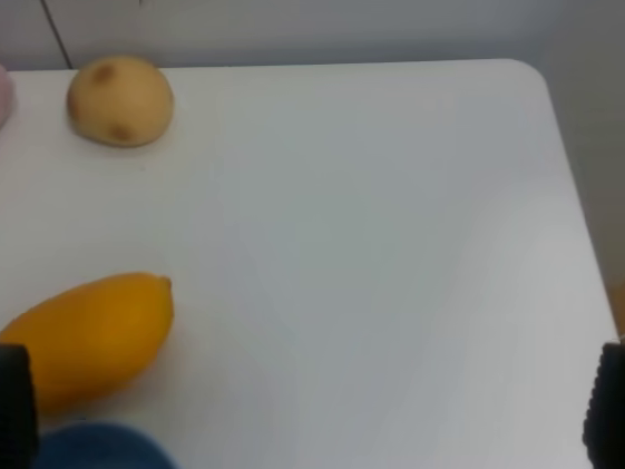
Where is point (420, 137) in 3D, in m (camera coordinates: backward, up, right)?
(-0.527, 0.075, 0.084)

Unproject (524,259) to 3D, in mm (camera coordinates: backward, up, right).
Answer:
(-471, -17, 145)

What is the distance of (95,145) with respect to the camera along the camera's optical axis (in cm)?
52.1

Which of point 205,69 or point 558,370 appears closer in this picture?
point 558,370

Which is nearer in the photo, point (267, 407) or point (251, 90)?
point (267, 407)

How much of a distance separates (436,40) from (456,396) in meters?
0.302

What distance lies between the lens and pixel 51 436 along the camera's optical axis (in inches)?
14.11

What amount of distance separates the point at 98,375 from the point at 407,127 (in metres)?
0.294

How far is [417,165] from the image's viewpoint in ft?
1.681

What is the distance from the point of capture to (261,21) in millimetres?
546

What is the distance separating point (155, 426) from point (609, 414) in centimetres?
33.9

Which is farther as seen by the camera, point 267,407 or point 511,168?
point 511,168

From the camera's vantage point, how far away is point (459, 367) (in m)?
0.428

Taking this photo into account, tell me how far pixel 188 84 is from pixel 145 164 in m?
0.087

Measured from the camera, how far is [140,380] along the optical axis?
0.423 m

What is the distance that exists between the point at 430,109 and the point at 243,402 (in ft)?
0.901

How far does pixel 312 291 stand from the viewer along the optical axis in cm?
45.6

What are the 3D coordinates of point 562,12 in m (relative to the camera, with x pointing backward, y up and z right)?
(-0.550, 0.178, 0.200)

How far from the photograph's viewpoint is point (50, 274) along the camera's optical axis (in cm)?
46.3

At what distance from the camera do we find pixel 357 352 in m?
0.433

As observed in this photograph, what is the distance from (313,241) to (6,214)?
0.222 m
